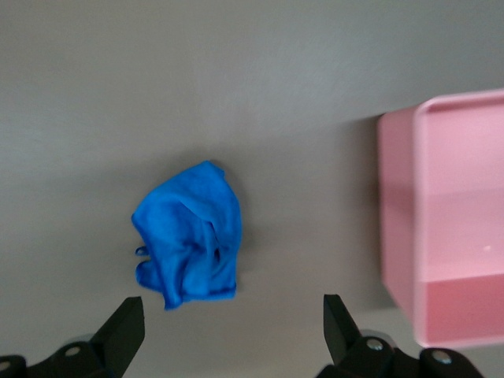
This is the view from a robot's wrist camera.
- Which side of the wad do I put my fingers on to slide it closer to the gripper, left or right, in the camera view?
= left
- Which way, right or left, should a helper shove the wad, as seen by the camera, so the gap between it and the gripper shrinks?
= right
